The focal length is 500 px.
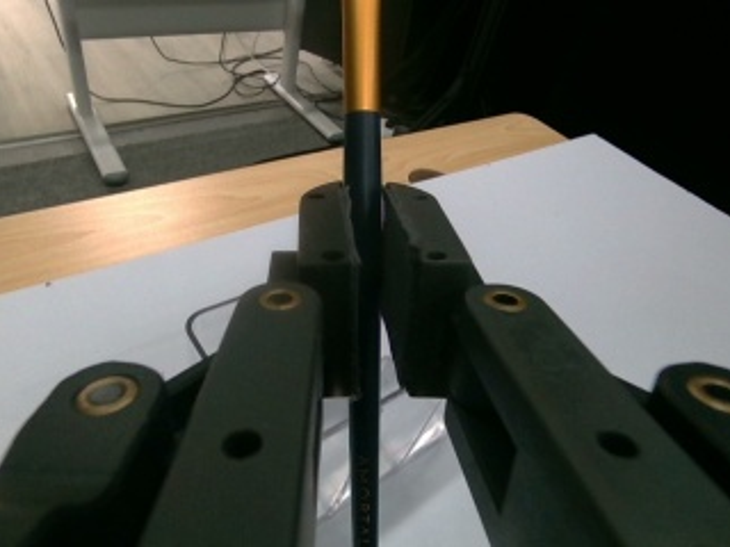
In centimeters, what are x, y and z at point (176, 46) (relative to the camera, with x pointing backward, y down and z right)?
(-204.5, -96.3, -79.9)

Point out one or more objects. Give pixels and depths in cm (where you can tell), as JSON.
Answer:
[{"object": "clear box", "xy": [416, 425]}, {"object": "stick", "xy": [361, 78], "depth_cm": 10.1}]

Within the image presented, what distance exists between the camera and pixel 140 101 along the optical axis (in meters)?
1.668

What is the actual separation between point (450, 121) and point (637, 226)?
118.0 cm

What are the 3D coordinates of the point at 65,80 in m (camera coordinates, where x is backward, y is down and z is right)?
(-1.662, -0.676, -1.051)

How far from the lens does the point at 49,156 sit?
134.7 cm

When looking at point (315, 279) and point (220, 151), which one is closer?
point (315, 279)

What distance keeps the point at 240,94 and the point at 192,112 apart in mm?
234

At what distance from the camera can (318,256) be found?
8.6 centimetres

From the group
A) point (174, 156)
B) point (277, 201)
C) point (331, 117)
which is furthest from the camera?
point (331, 117)

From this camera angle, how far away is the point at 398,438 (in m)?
0.263

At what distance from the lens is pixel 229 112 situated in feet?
5.755

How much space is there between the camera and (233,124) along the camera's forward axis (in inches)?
67.31

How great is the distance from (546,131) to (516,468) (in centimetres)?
65.0

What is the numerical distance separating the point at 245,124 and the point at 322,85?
468 mm

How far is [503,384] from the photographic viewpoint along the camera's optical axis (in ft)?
0.223

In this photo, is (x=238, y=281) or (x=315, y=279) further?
(x=238, y=281)

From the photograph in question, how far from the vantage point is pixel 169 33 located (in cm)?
147.0
